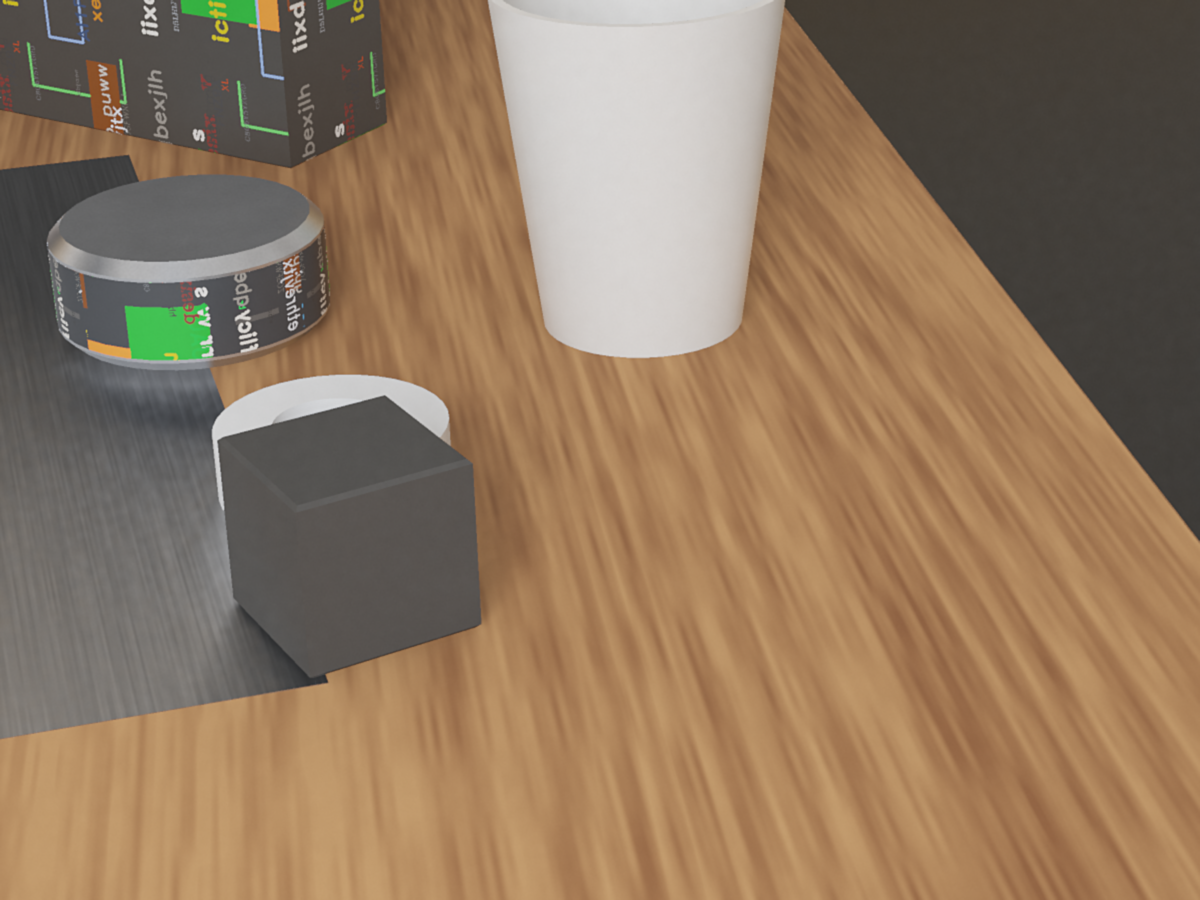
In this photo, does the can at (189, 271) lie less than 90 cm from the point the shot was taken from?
yes
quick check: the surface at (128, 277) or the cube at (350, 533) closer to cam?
It's the cube at (350, 533).
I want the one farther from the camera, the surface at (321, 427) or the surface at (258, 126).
The surface at (258, 126) is the farther one.
